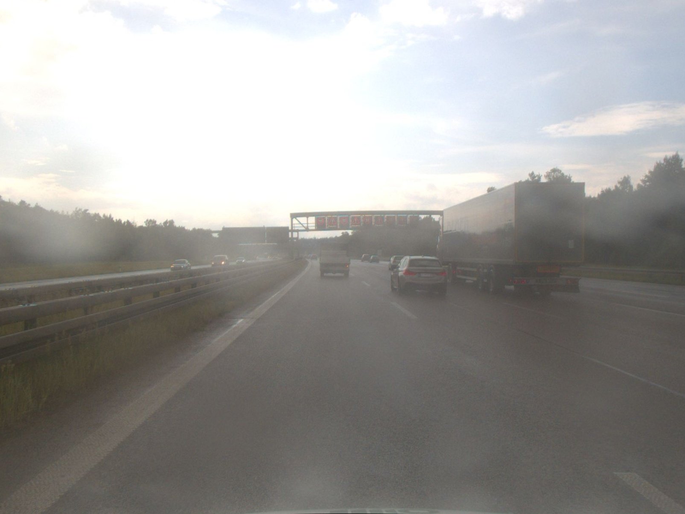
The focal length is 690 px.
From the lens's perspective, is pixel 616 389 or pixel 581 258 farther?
pixel 581 258

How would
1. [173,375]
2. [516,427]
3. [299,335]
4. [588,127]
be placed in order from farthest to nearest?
[588,127], [299,335], [173,375], [516,427]

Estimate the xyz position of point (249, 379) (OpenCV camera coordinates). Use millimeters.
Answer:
(-1148, 1441, 8532)

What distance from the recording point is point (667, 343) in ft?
40.5

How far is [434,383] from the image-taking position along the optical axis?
8426 mm

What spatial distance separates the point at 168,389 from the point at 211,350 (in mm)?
3141

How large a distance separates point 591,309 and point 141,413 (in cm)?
1997

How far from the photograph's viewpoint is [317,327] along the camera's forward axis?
15.1 m

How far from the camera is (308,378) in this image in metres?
8.70

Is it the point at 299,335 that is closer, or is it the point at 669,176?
the point at 299,335

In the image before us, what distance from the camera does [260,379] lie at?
854cm

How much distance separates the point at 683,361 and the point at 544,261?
13.5 metres

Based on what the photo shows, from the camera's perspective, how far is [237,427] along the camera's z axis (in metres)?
6.23

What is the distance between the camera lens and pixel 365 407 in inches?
278

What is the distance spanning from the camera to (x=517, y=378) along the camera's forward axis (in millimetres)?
8834

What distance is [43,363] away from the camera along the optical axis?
25.1ft

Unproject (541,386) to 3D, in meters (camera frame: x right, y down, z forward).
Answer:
(2.39, 1.48, 8.31)

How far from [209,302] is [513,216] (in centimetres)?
1109

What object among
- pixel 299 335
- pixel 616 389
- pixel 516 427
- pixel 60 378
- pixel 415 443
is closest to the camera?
pixel 415 443

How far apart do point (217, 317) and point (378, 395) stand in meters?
9.44

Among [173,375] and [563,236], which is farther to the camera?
[563,236]

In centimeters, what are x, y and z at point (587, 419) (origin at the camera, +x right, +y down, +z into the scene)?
(236, 149, 664)

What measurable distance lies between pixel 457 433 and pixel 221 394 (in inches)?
116
